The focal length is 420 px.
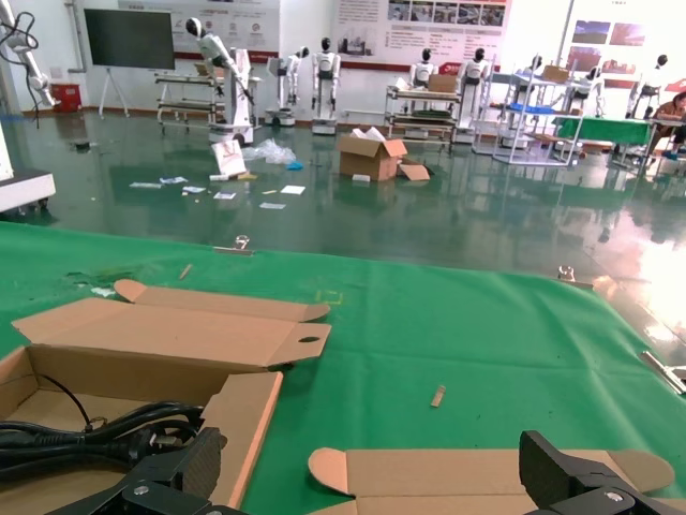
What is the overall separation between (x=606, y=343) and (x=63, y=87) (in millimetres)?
6993

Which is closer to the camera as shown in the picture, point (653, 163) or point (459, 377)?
point (459, 377)

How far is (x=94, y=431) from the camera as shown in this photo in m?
0.338

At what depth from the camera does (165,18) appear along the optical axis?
17.583ft

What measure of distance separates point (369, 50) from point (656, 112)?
11.339ft

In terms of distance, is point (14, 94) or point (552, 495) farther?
point (14, 94)

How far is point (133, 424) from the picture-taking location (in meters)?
0.344

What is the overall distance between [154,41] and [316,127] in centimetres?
237.9

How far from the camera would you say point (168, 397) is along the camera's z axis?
40.9 cm

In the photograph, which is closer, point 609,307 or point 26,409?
point 26,409

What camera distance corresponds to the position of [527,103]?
15.399 ft

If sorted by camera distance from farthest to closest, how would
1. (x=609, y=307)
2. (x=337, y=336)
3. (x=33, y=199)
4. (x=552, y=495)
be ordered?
(x=33, y=199), (x=609, y=307), (x=337, y=336), (x=552, y=495)

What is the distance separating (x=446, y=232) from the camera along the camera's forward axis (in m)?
3.062

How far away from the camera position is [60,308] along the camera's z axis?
490mm

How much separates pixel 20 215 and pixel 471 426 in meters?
3.293

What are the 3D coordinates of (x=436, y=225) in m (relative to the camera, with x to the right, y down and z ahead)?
(0.686, -0.258, 3.156)

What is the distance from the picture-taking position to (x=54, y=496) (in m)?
0.317

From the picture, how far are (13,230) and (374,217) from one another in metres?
2.646

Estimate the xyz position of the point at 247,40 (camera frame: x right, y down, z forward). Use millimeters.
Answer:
(-1285, -2878, 5457)

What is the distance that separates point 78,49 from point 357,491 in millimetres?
7060

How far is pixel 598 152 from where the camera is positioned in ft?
18.534

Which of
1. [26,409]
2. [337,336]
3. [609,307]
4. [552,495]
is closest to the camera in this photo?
[552,495]

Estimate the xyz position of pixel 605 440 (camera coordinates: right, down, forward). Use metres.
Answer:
(0.251, 0.174, 0.401)
